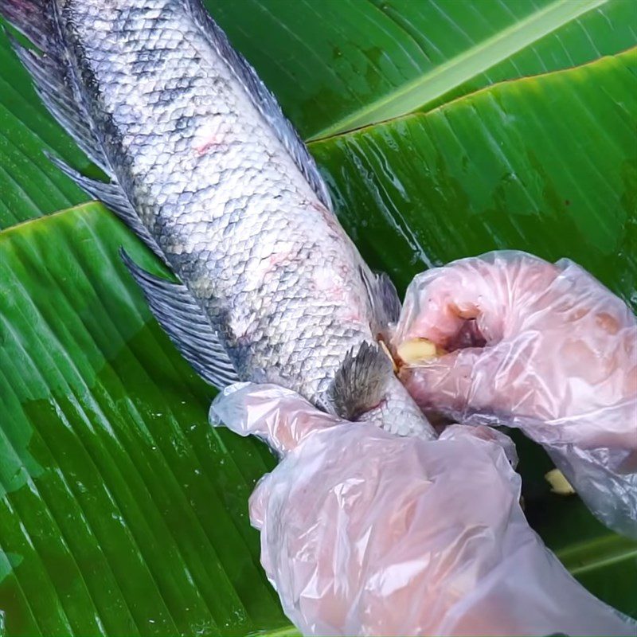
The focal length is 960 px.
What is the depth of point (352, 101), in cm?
44.5
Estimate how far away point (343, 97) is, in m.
0.445
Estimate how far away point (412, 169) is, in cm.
40.2
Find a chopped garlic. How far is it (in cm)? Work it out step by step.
Position in the image: (418, 350)
Edges: (396, 352), (443, 349)
Span in pixels = √((443 - 396)² + (352 - 349)²) = 47 px
Actual span ≈ 1.8 cm
Distance from the camera = focal length · actual span / span in pixels = 960 · 1.8 / 47 = 36.8 cm
